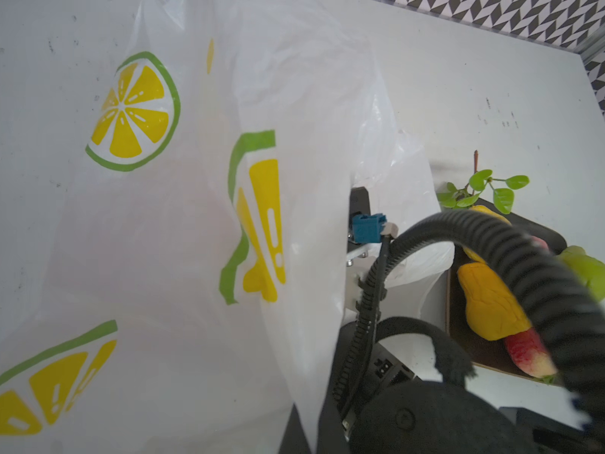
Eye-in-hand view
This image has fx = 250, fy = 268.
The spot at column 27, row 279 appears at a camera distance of 21.6 centimeters.
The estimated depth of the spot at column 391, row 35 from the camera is 43.5 centimeters.
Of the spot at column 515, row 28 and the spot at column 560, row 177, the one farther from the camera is the spot at column 515, row 28.
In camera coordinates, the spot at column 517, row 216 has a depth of 37.7 centimeters.
